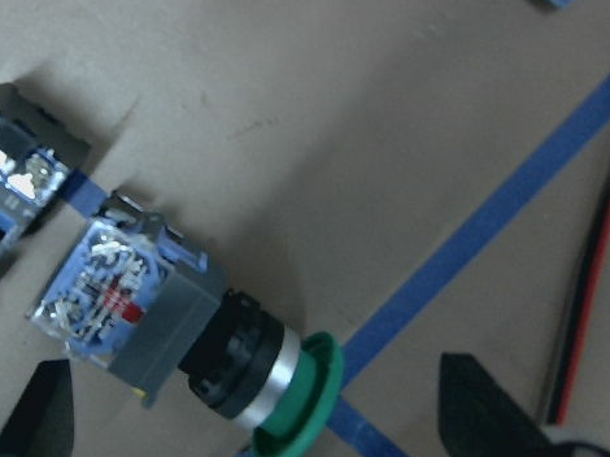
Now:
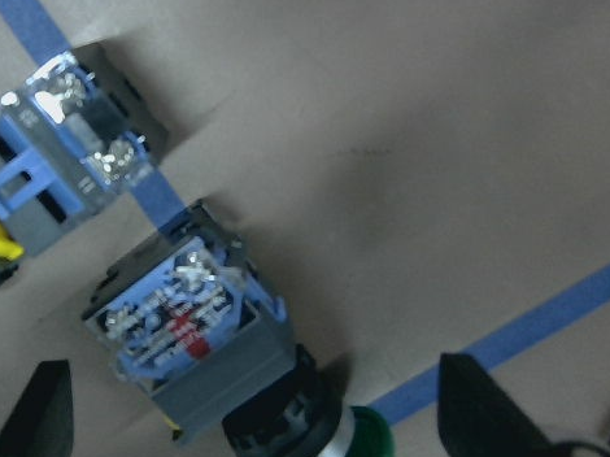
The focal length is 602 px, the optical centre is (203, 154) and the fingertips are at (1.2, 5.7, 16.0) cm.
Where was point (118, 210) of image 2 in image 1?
[65, 224]
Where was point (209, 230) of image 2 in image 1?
[120, 211]
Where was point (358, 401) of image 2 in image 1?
[316, 336]
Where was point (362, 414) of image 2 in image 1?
[317, 340]
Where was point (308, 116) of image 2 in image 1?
[210, 104]
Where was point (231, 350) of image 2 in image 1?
[159, 306]
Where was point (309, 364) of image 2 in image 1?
[249, 305]
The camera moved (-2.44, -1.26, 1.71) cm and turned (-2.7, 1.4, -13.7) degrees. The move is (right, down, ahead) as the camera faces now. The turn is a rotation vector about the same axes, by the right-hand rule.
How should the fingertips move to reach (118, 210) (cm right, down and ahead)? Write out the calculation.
In image 1: (65, 224)
Lens distortion: small
With the camera's turn undone = (65, 224) rotated by (2.7, -1.4, 13.7) degrees = (41, 160)
Shift in x = 41 - 118 = -77 px
Pixels from centre = 41 - 203 = -162 px
Depth = (focal length * move right - pixels from centre * move ahead) / shift = (602 * (-2.44) - (-162) * 1.71) / (-77) = (-1468.88 - (-277.02)) / (-77) = -1191.86 / (-77) = 15.5 cm
Right of the camera = (x - centre x) * depth / focal length = (118 - 203) * 15.5 / 602 = -2.2 cm
Down from the camera = (y - centre y) * depth / focal length = (210 - 154) * 15.5 / 602 = 1.4 cm
From the fingertips = (right, down, depth) - fingertips = (-2.2, 1.4, 15.5) - (1.2, 5.7, 16.0) = (-3.4, -4.3, -0.5) cm
Between the fingers? no
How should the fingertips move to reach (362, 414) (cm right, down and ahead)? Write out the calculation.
In image 1: (317, 340)
Lens distortion: small
With the camera's turn undone = (317, 340) rotated by (2.7, -1.4, 13.7) degrees = (257, 328)
Shift in x = 257 - 362 = -105 px
Pixels from centre = 257 - 203 = 54 px
Depth = (focal length * move right - pixels from centre * move ahead) / shift = (602 * (-2.44) - 54 * 1.71) / (-105) = (-1468.88 - 92.34) / (-105) = -1561.22 / (-105) = 14.9 cm
Right of the camera = (x - centre x) * depth / focal length = (362 - 203) * 14.9 / 602 = 3.9 cm
Down from the camera = (y - centre y) * depth / focal length = (414 - 154) * 14.9 / 602 = 6.4 cm
From the fingertips = (right, down, depth) - fingertips = (3.9, 6.4, 14.9) - (1.2, 5.7, 16.0) = (2.7, 0.7, -1.1) cm
Between the fingers? maybe
